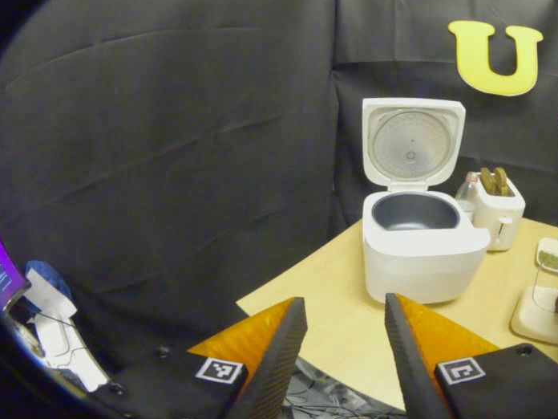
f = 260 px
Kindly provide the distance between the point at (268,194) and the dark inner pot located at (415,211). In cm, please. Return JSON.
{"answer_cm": 57.4}
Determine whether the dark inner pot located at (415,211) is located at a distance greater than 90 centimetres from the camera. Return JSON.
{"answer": false}
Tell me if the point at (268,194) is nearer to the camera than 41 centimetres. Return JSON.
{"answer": false}
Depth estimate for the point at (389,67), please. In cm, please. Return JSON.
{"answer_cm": 83.0}
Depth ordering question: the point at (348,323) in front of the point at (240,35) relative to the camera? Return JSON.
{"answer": true}
